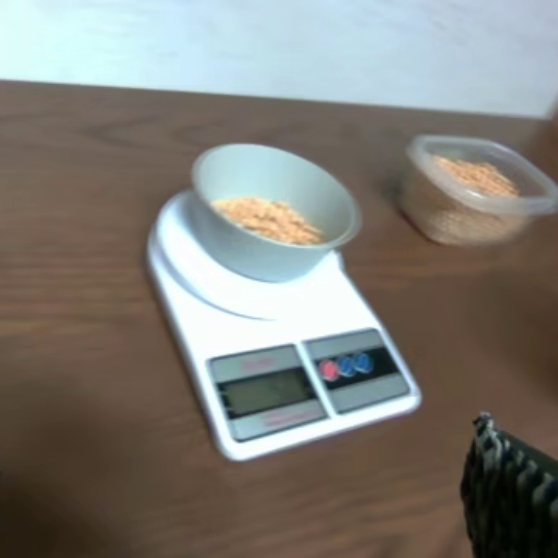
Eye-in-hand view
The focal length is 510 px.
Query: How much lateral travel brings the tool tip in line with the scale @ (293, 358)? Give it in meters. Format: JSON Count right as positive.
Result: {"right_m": 0.041}
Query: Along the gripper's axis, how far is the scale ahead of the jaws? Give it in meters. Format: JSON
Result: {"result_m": 0.208}
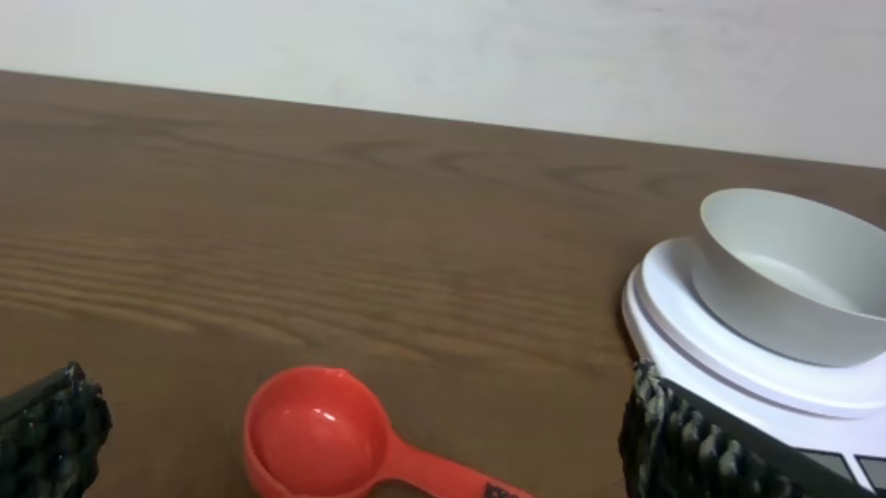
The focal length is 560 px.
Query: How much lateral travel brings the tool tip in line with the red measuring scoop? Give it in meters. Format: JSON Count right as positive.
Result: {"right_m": -0.021}
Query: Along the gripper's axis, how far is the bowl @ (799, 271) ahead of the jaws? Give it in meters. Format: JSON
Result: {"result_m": 0.230}
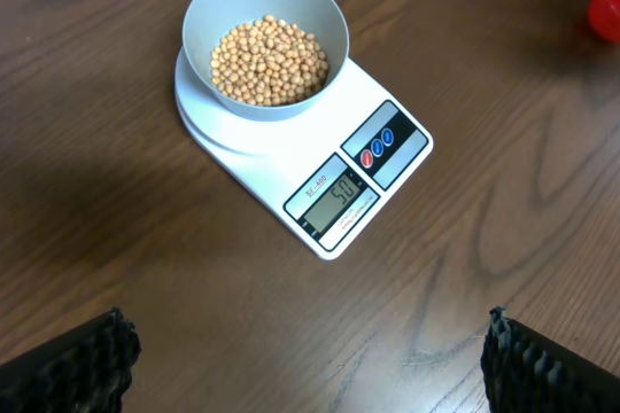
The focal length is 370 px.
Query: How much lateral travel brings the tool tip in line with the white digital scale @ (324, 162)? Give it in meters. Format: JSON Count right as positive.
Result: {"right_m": 0.011}
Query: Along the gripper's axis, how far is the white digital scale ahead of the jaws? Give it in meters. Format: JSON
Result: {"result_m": 0.231}
